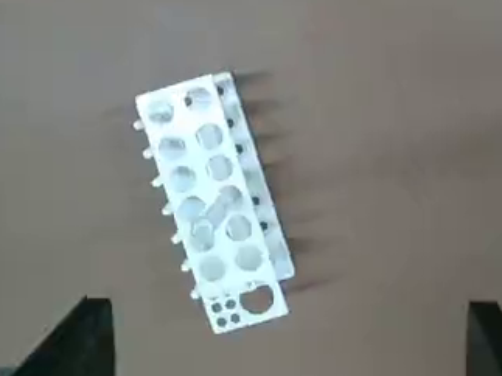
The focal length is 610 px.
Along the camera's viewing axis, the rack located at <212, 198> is 53 centimetres out.
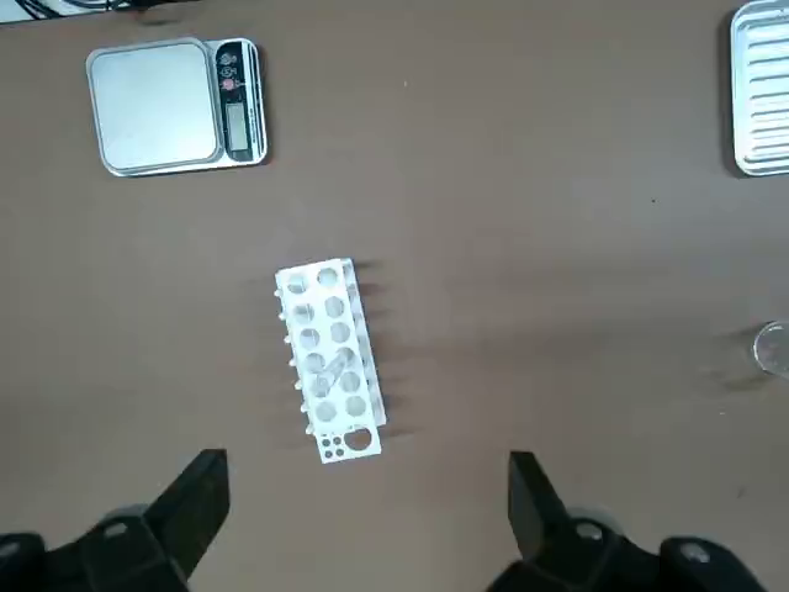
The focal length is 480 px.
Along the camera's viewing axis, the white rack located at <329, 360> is 53 centimetres out.
